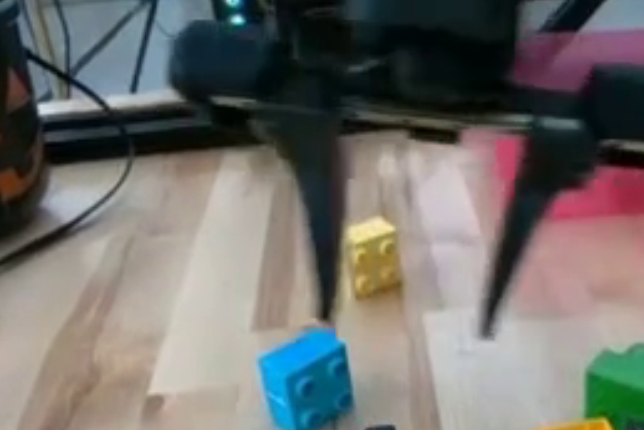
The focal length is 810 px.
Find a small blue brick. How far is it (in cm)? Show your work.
Pixel: (304, 379)
Edges: (293, 337), (323, 426)
Size in pixels = sqrt((323 - 293)^2 + (426 - 337)^2) = 94 px
Physical size: about 3.9 cm
Distance = focal length * physical size / size in pixels = 810 * 3.9 / 94 = 33.6 cm
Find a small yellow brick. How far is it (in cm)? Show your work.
Pixel: (374, 254)
Edges: (368, 217), (378, 293)
Size in pixels = sqrt((378 - 368)^2 + (293 - 217)^2) = 77 px
Physical size: about 4.1 cm
Distance = focal length * physical size / size in pixels = 810 * 4.1 / 77 = 43.1 cm
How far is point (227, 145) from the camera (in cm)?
62.9
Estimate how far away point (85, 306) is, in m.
0.436
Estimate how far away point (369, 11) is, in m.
0.232
